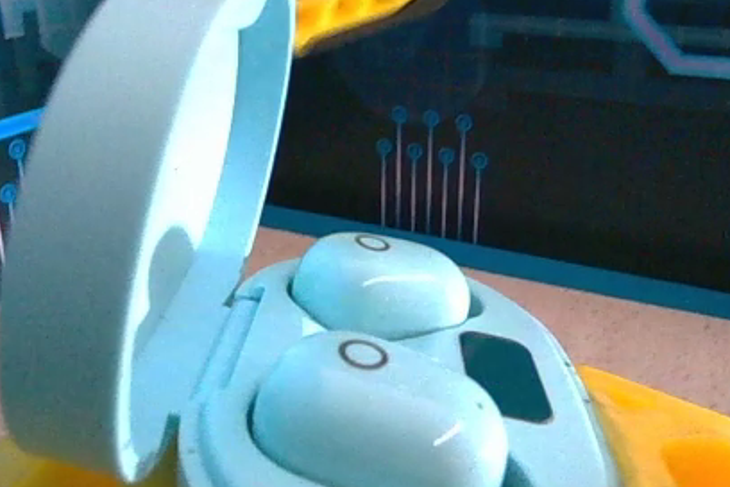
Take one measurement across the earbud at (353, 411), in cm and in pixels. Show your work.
True size ≈ 2.0 cm
Endpoints: (270, 372), (501, 481)
Apparent size = √((501 − 270)² + (481 − 372)²) = 255 px
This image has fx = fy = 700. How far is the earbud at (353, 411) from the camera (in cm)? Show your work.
Distance from the camera = focal length × true size ÷ apparent size = 700 × 2.0 ÷ 255 = 5.5 cm
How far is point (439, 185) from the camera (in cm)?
76.0
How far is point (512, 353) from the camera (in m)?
0.07
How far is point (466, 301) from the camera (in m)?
0.08
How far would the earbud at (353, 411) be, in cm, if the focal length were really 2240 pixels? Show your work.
Distance from the camera = focal length × true size ÷ apparent size = 2240 × 2.0 ÷ 255 = 17.6 cm
